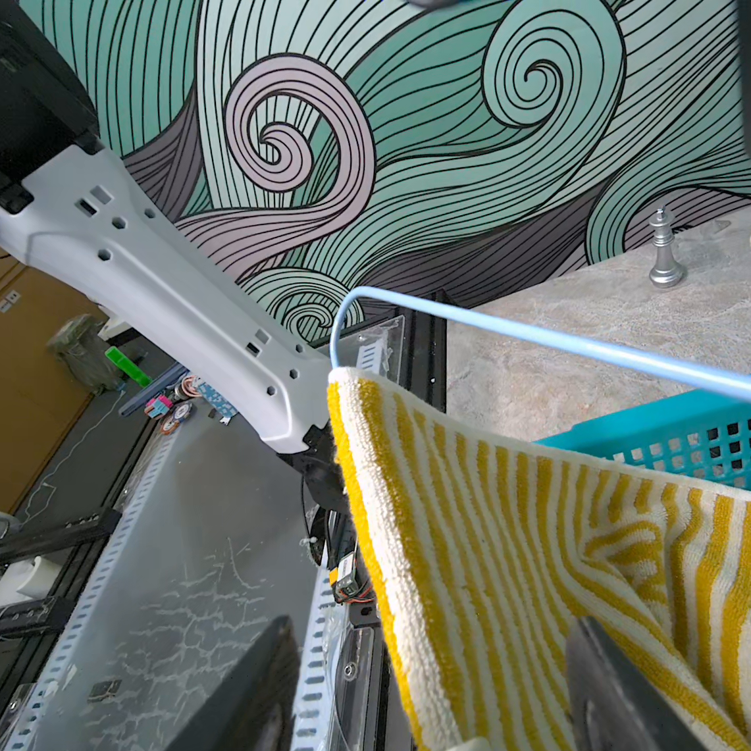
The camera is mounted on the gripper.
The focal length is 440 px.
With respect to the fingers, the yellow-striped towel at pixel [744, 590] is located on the right.
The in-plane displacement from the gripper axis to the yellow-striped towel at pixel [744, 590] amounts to 0.155 m right and 0.091 m down.
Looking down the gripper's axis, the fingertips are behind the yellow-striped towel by 0.092 m.
